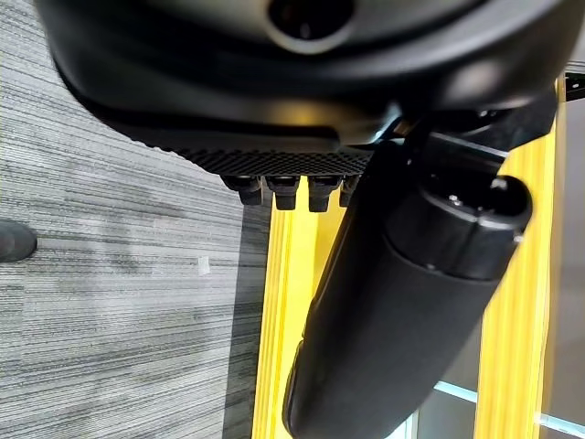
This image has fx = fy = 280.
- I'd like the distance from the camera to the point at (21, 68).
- roughly 401 millimetres
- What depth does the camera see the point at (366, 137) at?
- roughly 65 millimetres
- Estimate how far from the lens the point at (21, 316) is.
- roughly 410 millimetres
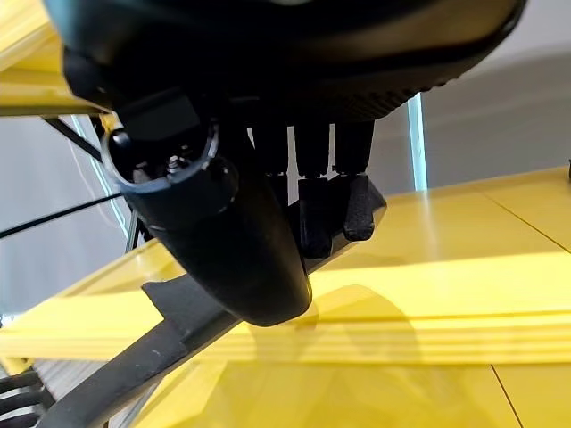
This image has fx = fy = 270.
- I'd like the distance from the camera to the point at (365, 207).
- roughly 109 millimetres
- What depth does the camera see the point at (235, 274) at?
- roughly 72 millimetres
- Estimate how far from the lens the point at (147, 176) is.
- roughly 58 millimetres
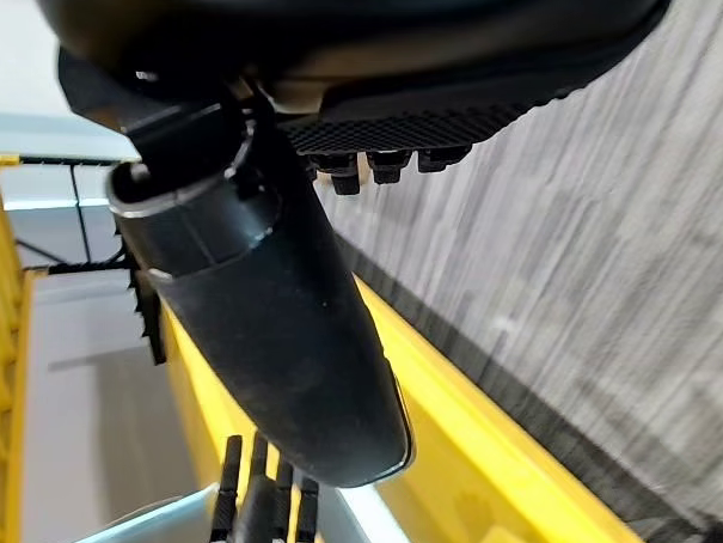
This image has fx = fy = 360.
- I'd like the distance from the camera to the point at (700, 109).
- roughly 493 millimetres
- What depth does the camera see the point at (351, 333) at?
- roughly 74 millimetres
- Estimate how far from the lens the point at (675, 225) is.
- roughly 522 millimetres
